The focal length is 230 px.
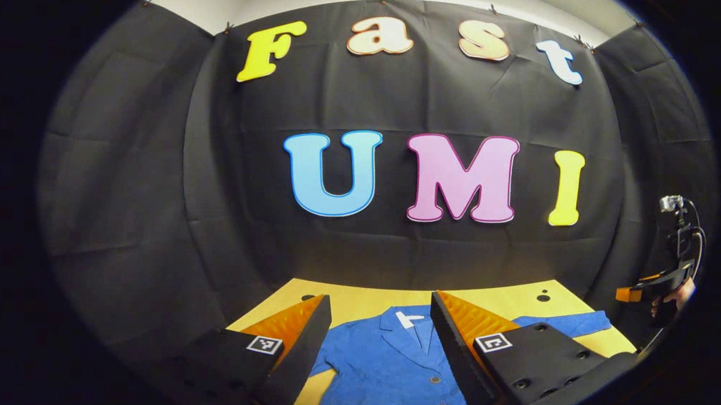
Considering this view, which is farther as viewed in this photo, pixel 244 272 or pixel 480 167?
pixel 244 272

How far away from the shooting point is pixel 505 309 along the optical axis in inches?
20.10

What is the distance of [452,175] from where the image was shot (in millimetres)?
651

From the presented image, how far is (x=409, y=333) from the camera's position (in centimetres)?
49.0

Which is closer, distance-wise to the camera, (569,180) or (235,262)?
(569,180)

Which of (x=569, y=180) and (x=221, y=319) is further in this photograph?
(x=221, y=319)

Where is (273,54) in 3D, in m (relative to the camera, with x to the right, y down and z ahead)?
(-0.364, -0.667, 0.686)

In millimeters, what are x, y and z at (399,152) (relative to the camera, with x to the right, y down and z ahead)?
(119, -174, 680)

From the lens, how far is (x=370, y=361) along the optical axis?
15.55 inches

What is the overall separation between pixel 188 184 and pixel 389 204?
0.765m

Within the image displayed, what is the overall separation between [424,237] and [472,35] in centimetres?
86.0

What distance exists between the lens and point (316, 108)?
69.8cm

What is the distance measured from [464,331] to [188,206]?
0.946 meters

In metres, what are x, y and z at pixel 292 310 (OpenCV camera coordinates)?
(-0.042, 0.073, 0.118)

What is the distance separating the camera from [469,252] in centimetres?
70.4

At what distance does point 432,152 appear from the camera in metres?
0.649

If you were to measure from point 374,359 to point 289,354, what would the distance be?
1.544 ft

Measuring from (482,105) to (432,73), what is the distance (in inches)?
7.72

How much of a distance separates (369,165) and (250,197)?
1.589 ft

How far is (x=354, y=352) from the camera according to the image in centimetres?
43.3

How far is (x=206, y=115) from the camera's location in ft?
2.358
